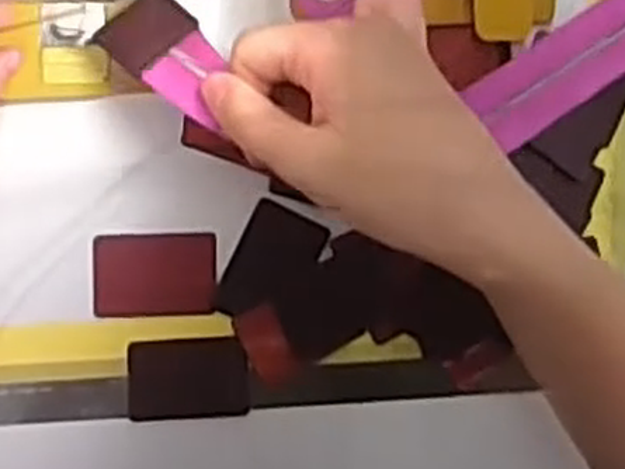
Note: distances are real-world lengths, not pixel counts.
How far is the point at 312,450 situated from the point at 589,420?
0.391ft

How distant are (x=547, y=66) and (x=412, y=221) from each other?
138 mm

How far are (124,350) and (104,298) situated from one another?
24 mm

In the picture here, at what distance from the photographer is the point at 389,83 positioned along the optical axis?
364 mm

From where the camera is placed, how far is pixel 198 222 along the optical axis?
43.6 centimetres

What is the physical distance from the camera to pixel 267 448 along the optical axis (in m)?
0.468

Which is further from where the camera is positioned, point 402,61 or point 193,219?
point 193,219

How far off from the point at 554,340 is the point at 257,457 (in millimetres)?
143

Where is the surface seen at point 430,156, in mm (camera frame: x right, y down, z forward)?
(39, -26, 365)

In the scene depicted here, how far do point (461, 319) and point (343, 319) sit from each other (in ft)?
0.168

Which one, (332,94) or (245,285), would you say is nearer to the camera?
(332,94)

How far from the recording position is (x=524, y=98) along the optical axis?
46.3 centimetres

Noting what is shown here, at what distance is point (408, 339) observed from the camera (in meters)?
0.467

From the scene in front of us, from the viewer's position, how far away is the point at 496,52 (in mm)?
462

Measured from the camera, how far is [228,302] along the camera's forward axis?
44.3 centimetres

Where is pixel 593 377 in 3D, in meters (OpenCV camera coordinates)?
(0.101, 0.052, 0.401)

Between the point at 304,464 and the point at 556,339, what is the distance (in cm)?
13.1

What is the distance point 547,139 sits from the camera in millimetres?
469

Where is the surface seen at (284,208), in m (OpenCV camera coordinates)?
(-0.012, -0.011, 0.444)

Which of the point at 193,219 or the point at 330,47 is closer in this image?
the point at 330,47

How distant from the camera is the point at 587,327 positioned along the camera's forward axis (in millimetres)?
385
